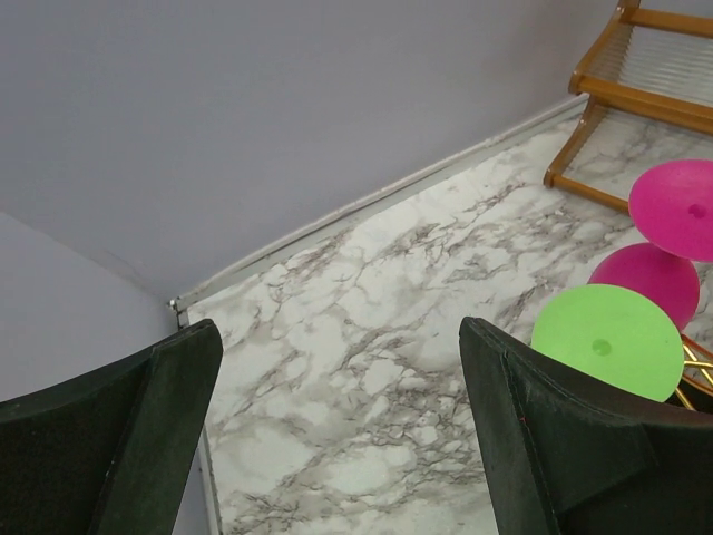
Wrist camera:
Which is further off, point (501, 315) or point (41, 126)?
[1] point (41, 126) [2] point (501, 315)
2
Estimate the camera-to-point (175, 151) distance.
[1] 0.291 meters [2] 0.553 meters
2
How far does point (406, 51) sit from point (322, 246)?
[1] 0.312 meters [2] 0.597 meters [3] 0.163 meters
1
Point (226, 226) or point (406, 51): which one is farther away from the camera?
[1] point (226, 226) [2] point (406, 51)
1
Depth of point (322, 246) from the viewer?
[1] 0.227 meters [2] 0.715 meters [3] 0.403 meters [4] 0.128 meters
2
